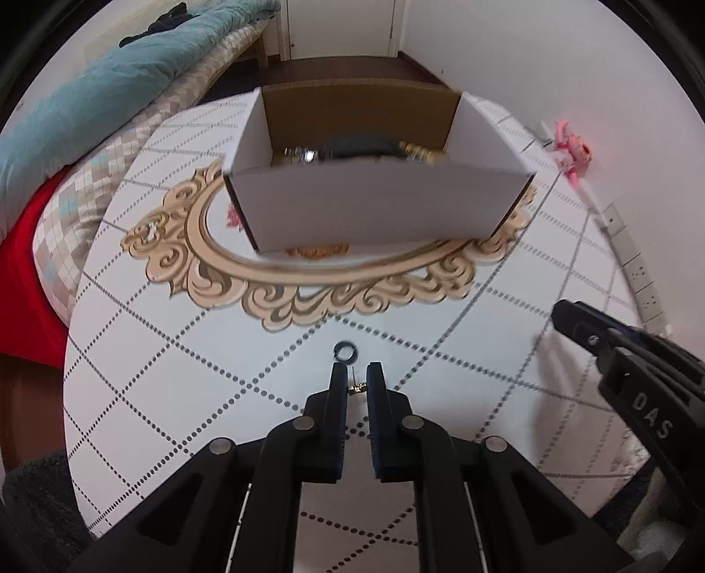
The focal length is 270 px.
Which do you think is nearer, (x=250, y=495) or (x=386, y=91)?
(x=250, y=495)

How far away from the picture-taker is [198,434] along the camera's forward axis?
0.124 metres

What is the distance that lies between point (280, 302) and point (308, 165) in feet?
0.272

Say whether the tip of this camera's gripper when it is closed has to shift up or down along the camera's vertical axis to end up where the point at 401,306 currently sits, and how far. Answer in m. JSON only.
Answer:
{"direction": "up", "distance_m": 0.030}

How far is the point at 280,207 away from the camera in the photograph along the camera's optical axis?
138mm

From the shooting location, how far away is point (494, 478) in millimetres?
48

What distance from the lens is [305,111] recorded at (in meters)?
0.182

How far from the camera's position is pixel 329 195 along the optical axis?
135 millimetres

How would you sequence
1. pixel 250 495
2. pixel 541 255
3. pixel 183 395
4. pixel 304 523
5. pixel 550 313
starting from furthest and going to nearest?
pixel 541 255, pixel 550 313, pixel 183 395, pixel 304 523, pixel 250 495

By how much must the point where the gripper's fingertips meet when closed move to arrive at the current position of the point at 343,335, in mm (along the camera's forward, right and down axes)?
(23, -6, -14)

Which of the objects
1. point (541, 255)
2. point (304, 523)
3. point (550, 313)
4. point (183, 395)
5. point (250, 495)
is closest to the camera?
point (250, 495)

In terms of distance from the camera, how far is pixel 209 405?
13.2cm

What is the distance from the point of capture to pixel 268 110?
0.175 meters

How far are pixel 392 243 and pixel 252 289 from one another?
0.098 meters

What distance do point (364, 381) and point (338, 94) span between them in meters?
0.213

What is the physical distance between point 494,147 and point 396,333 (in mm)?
152

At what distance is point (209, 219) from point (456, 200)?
18.1 centimetres

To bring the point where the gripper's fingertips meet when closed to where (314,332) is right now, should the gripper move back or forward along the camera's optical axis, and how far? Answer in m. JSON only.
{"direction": "forward", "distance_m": 0.023}

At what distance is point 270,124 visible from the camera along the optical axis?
188 mm

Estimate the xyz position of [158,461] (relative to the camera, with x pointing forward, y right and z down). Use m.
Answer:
(0.112, -0.122, 0.101)

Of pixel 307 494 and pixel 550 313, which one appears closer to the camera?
pixel 307 494

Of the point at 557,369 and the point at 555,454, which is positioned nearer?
the point at 555,454

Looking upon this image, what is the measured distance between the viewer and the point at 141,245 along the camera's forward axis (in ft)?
0.572

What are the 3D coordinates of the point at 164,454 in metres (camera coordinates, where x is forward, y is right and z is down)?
(0.114, -0.117, 0.095)

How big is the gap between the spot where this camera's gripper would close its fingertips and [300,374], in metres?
0.033

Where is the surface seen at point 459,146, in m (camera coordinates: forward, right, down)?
(0.202, 0.095, -0.138)

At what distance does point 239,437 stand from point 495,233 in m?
0.223
